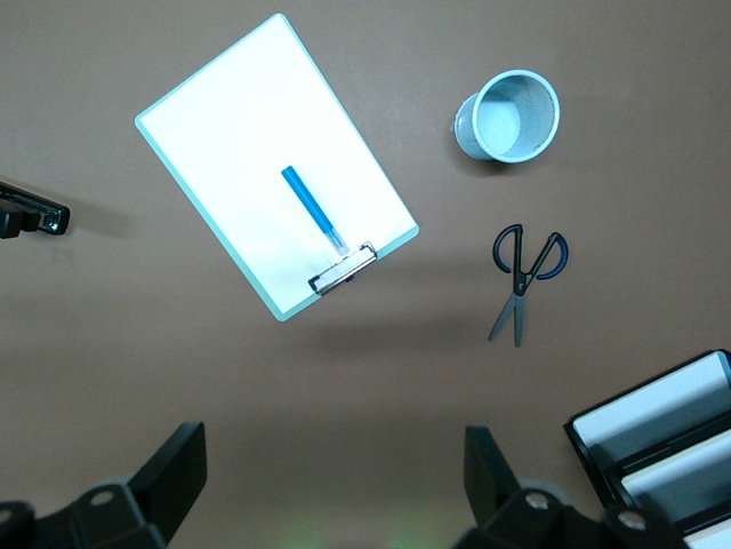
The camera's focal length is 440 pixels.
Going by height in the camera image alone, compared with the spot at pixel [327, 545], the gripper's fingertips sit higher.
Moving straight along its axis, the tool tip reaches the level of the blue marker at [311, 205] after 394 mm.
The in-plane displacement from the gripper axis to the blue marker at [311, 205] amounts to 55 mm left and 102 mm up.
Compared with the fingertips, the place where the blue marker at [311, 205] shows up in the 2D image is higher.
